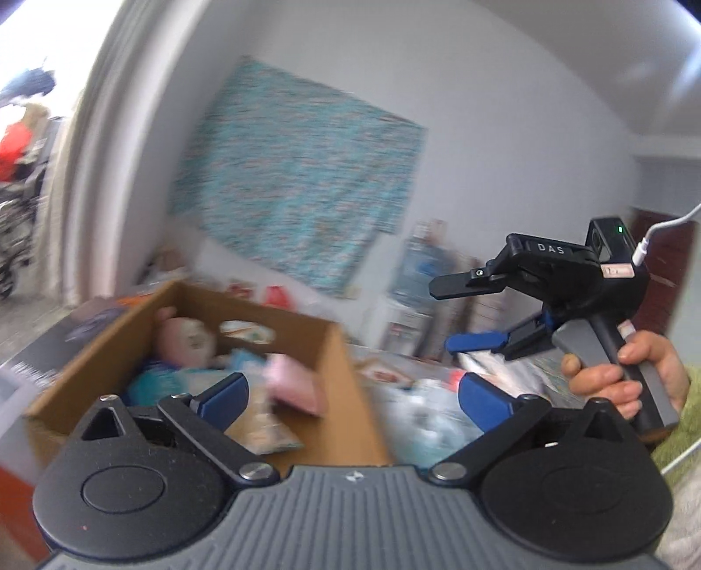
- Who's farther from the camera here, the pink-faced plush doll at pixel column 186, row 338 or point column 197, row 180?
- point column 197, row 180
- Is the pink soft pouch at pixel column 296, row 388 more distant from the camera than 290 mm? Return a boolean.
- true
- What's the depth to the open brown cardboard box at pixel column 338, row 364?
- 45.7 cm
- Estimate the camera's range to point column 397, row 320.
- 187.2 cm
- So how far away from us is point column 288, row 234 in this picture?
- 187.1 cm
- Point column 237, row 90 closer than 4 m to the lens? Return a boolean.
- true
